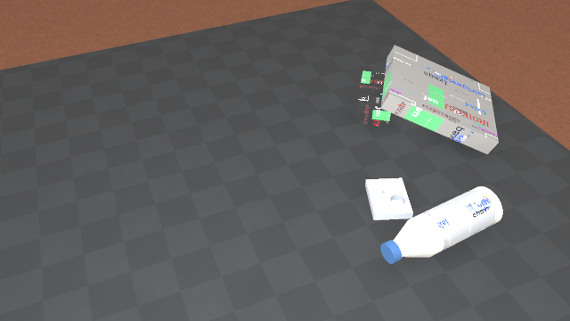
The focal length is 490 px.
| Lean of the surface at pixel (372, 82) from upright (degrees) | 90 |
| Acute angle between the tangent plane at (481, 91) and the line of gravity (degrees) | 70 |
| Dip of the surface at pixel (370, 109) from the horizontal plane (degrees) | 90 |
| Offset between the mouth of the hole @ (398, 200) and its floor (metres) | 0.01 |
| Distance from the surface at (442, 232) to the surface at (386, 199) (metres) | 0.12 |
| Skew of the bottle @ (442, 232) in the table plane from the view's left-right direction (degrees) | 29 |
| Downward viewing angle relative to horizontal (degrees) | 42 |
